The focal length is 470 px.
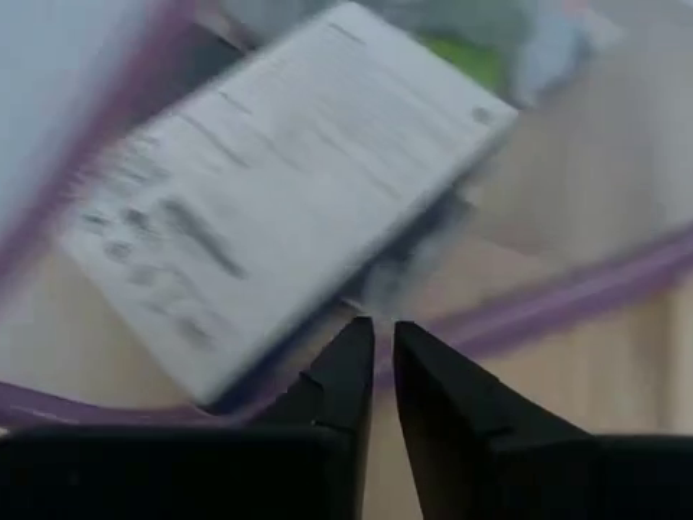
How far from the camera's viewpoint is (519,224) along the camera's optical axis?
0.181m

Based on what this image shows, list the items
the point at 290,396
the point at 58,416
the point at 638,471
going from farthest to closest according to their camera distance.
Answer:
the point at 58,416
the point at 290,396
the point at 638,471

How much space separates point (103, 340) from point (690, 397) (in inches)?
7.37

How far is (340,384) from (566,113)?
20.5 cm

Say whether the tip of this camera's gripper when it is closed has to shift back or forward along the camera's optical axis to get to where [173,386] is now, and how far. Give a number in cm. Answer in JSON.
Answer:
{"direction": "forward", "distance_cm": 3.1}

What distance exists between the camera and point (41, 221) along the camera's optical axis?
6.39 inches

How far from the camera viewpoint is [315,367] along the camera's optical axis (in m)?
0.078

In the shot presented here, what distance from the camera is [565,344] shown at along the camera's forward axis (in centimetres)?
15.4

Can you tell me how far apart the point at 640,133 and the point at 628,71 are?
5.2 centimetres

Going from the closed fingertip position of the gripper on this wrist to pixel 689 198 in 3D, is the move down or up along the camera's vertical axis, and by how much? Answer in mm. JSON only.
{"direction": "up", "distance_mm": 46}

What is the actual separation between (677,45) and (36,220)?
341 millimetres

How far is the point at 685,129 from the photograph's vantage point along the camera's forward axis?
0.750ft

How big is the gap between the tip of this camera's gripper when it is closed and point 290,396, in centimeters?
4.5

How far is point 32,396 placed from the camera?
13.8cm

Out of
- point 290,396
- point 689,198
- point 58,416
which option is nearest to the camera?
point 290,396

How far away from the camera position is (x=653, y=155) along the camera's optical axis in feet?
0.703

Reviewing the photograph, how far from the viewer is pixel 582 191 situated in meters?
0.195

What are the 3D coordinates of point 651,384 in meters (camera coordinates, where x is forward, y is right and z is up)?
(0.150, 0.098, -0.040)

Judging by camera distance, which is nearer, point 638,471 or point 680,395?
point 638,471

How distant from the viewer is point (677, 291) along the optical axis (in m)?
0.172

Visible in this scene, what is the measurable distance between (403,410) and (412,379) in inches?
0.41

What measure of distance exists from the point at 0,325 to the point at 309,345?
0.102 metres

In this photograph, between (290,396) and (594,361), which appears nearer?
(290,396)

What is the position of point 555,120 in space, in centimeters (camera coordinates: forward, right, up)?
(21.9, 9.7, 6.5)

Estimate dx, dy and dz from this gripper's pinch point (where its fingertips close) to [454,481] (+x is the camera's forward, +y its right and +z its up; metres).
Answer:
(-0.047, 0.007, -0.010)

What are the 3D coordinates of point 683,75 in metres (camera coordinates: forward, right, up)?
(0.256, 0.183, 0.100)

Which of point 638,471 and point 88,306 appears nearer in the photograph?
point 638,471
